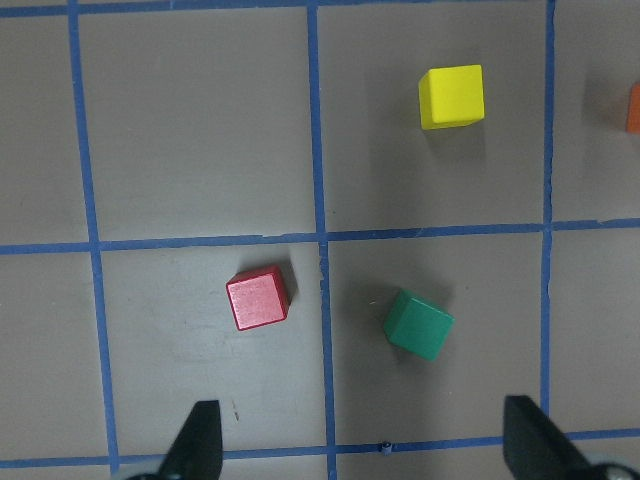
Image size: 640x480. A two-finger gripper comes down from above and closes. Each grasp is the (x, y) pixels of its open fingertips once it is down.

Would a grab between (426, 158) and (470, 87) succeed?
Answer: No

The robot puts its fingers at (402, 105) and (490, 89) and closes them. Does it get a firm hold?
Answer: Yes

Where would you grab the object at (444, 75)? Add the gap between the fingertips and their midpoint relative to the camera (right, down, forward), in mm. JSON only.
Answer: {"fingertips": [[431, 139], [465, 62]], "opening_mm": 81, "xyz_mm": [124, -139, 457]}

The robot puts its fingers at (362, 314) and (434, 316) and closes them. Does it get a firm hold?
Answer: No

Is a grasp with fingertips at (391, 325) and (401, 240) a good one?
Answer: No

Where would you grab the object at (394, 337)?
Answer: [[374, 330], [453, 306]]

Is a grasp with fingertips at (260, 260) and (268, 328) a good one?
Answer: Yes

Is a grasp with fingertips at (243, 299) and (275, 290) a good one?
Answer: No

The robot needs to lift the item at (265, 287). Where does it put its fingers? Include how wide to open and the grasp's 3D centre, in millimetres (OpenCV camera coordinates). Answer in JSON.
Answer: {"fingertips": [[225, 303], [293, 286]], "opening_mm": 71, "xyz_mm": [-64, 54, 468]}

